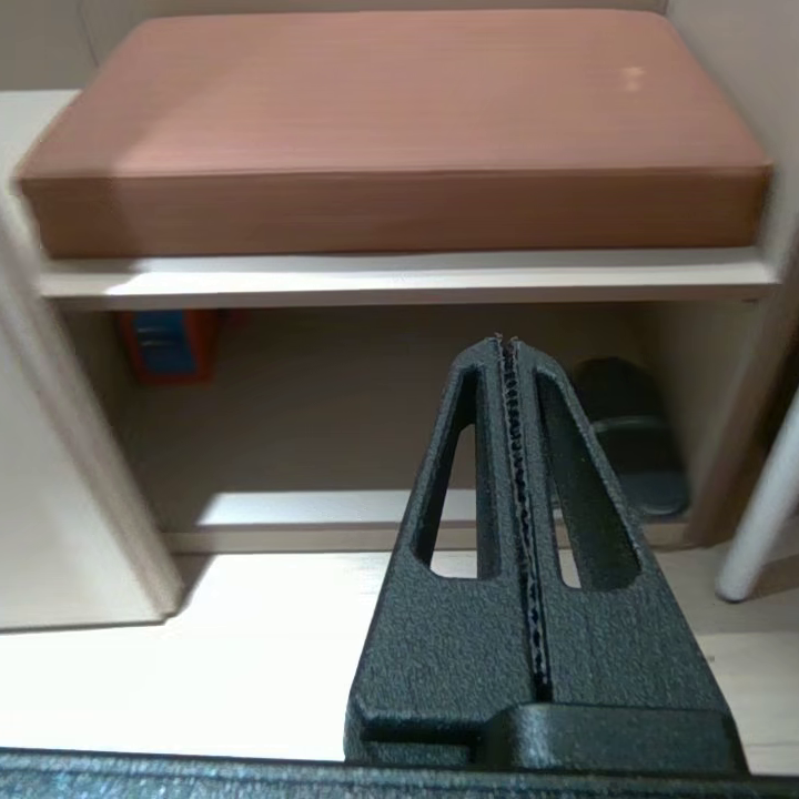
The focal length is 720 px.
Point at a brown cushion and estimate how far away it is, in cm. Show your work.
Pixel: (373, 129)
Edges: (43, 137), (745, 125)
Span in pixels = sqrt((745 - 43)^2 + (137 - 125)^2) = 702 px
True span: about 66.2 cm
Distance = focal length * true span / span in pixels = 720 * 66.2 / 702 = 67.9 cm
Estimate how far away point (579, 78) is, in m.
0.75
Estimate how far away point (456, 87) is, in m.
0.73
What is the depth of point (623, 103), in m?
0.70
